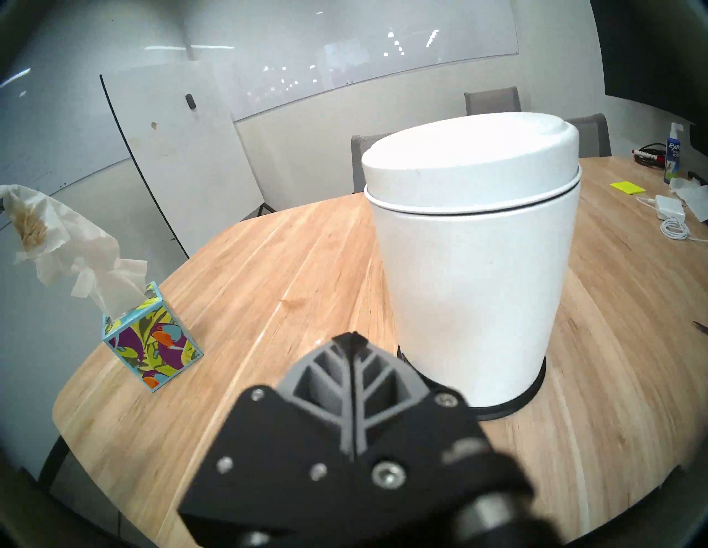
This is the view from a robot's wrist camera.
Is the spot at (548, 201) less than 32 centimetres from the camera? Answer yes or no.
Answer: yes
